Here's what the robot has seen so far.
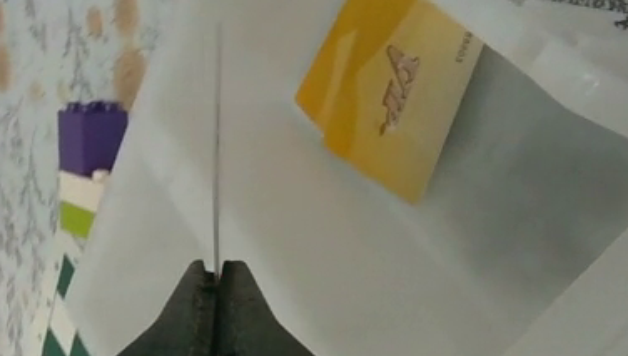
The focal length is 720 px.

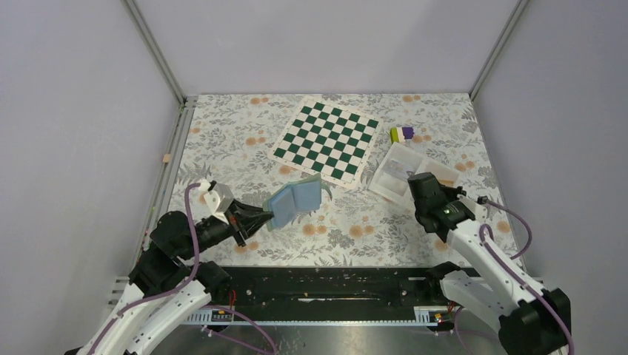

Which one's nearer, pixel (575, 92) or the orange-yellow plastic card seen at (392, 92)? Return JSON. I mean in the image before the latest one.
{"answer": "pixel (575, 92)"}
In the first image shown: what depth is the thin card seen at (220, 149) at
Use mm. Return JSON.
{"answer_mm": 274}
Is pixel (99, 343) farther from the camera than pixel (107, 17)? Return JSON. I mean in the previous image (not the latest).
{"answer": false}
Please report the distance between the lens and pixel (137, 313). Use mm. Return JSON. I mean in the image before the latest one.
{"answer_mm": 340}
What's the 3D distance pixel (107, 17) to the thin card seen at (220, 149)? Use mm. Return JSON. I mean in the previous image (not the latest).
{"answer_mm": 212}
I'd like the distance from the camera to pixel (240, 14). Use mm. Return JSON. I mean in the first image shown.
{"answer_mm": 264}
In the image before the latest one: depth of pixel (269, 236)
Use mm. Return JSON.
{"answer_mm": 260}
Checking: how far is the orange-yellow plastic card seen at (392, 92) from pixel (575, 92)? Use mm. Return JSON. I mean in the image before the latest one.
{"answer_mm": 123}
